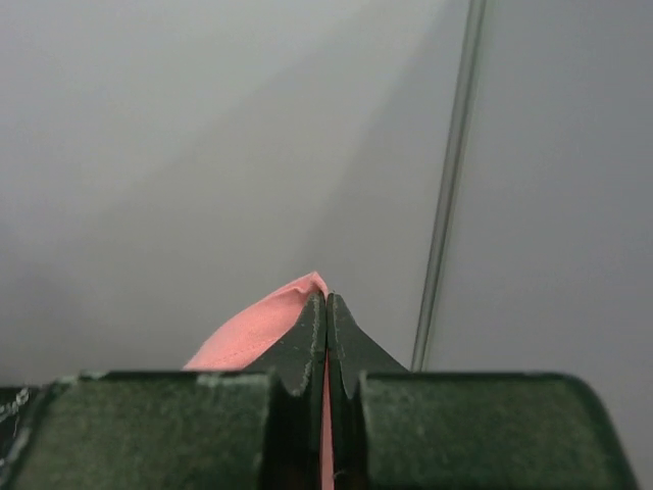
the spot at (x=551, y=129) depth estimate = 514 mm
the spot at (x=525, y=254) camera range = 559 mm
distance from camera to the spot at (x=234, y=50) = 684 mm
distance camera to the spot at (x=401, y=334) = 946 mm
